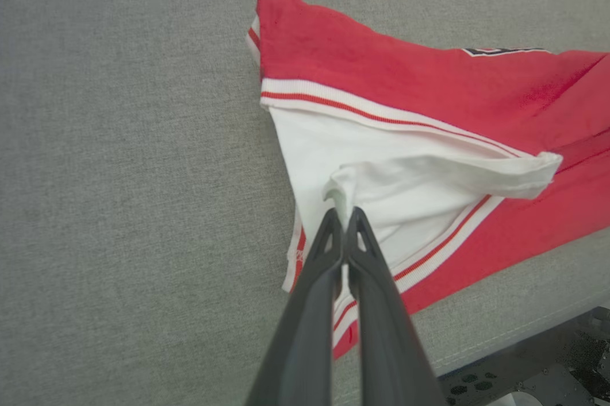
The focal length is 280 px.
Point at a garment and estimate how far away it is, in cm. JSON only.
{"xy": [488, 115], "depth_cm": 18.9}
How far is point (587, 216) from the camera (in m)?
0.201
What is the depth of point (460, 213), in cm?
17.8
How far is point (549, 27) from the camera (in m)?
0.238
